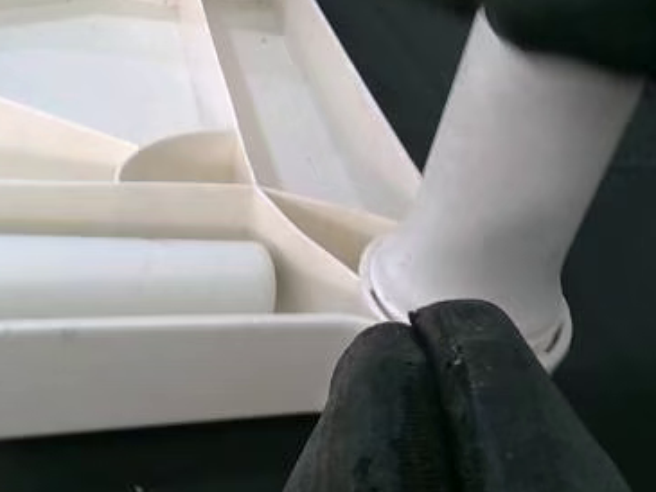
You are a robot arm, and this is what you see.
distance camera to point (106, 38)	31.9cm.
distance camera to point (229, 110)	23.7cm.
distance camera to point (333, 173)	26.5cm.
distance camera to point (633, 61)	12.0cm.
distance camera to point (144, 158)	19.8cm.
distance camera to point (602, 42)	11.7cm.
